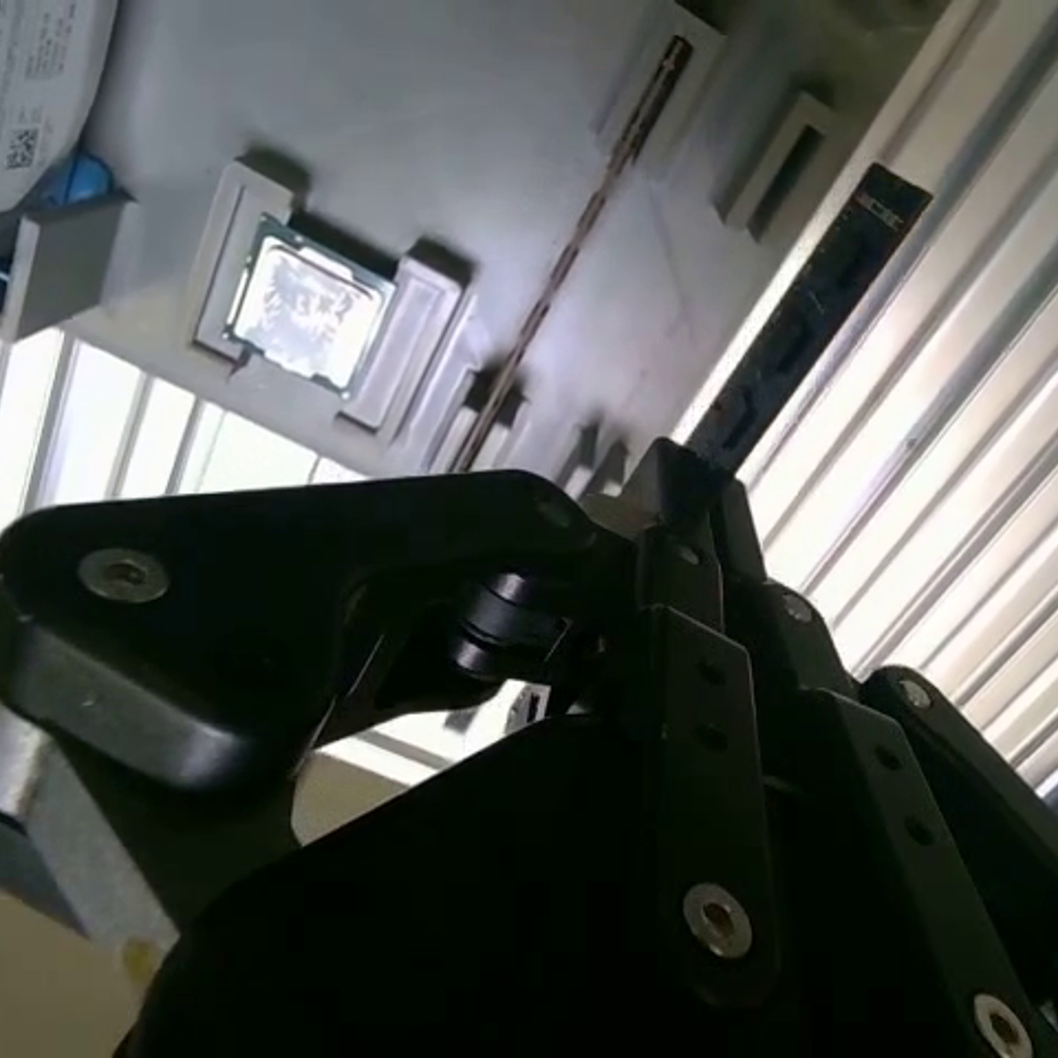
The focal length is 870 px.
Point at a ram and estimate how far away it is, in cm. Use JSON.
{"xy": [812, 309], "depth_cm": 13.9}
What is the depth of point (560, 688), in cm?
11.0
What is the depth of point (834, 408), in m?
0.268
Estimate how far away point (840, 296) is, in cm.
13.7
